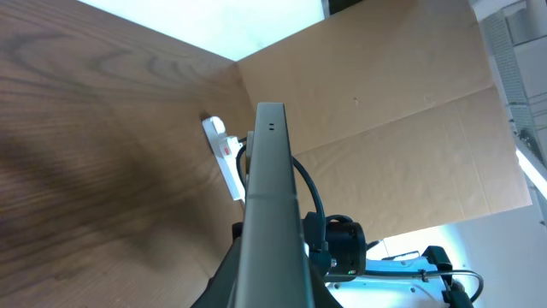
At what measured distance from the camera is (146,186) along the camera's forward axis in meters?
0.425

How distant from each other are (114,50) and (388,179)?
0.888 meters

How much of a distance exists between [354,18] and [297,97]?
319 mm

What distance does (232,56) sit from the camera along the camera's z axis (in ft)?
3.236

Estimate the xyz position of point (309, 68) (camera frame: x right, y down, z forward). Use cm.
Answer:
(12.1, -30.8, 99.0)

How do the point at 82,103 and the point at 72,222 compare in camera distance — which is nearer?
the point at 72,222

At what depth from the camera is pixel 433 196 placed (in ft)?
3.118

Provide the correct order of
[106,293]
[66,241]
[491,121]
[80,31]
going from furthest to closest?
[491,121] → [80,31] → [106,293] → [66,241]

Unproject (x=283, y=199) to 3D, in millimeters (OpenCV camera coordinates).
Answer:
(2, 14, 87)

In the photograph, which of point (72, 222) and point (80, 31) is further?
point (80, 31)

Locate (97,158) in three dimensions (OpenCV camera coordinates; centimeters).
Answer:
(-23.3, 0.5, 35.8)

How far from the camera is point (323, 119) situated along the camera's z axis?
1012 millimetres

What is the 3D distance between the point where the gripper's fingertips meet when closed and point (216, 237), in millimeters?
495

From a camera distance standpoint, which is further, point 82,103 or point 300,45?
point 300,45

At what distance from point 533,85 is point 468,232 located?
1682mm

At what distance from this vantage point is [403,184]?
0.971 meters

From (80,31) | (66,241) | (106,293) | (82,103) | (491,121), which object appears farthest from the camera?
(491,121)

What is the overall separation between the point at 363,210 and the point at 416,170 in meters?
0.232

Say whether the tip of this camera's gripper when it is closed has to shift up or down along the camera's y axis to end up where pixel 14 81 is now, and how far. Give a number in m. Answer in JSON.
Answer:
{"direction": "up", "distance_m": 0.111}

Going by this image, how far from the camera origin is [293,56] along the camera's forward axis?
100.0 centimetres

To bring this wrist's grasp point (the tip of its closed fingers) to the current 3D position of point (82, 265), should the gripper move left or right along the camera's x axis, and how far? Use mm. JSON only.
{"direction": "left", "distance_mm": 208}

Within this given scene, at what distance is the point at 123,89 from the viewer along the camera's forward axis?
447 millimetres

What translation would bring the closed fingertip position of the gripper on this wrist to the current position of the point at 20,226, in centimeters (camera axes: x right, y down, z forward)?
(-23.8, 3.4, 16.2)

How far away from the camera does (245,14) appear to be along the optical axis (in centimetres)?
69.9

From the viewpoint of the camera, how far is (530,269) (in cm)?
309.1

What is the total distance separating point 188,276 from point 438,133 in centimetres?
86.6

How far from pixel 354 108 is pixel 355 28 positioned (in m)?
0.263
